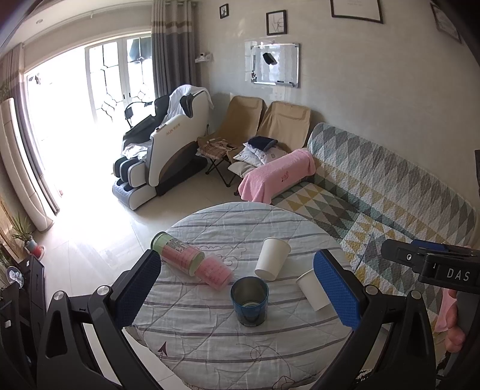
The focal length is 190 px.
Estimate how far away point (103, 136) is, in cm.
207.6
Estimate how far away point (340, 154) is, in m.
1.167
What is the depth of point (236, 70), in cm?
181.0
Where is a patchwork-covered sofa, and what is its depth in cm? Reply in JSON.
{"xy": [390, 204], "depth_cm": 92.2}
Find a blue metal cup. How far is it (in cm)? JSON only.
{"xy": [249, 301], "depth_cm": 36.2}
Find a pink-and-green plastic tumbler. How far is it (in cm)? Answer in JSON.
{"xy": [192, 260], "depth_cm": 39.1}
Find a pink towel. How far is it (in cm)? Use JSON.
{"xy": [276, 177], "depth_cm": 111.5}
